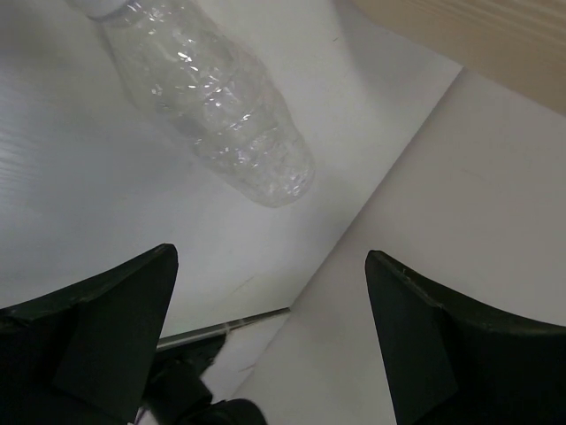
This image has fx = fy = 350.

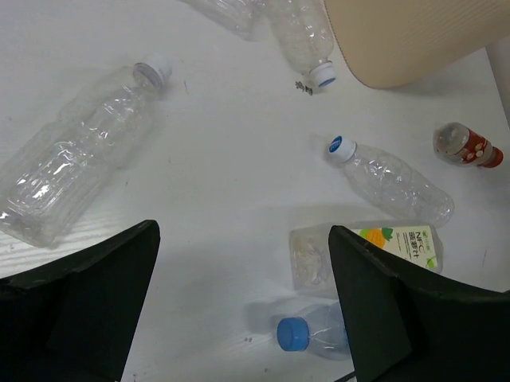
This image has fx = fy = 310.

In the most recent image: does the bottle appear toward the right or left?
left
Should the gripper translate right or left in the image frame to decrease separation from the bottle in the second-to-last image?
left
